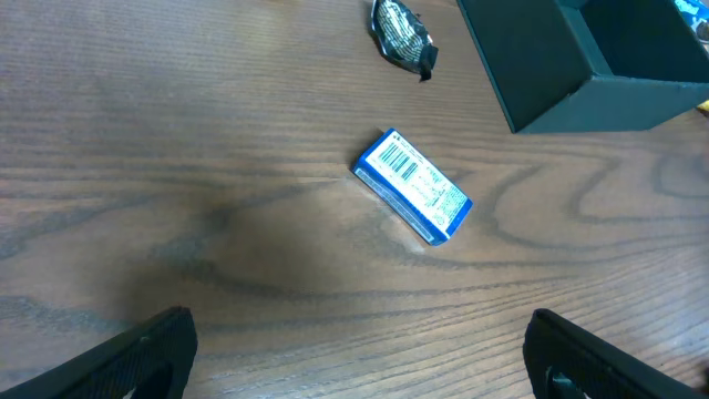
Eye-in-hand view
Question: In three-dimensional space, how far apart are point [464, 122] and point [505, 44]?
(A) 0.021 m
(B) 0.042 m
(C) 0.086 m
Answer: (C) 0.086 m

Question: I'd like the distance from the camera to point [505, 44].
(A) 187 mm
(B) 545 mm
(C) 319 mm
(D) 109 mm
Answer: (C) 319 mm

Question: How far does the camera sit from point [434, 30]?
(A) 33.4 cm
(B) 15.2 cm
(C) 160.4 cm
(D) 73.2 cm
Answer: (A) 33.4 cm

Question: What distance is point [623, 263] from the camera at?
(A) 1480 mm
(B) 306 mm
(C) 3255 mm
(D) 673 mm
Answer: (B) 306 mm

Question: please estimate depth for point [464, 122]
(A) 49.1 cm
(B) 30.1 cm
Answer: (B) 30.1 cm

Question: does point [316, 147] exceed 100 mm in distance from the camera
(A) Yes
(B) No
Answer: (A) Yes

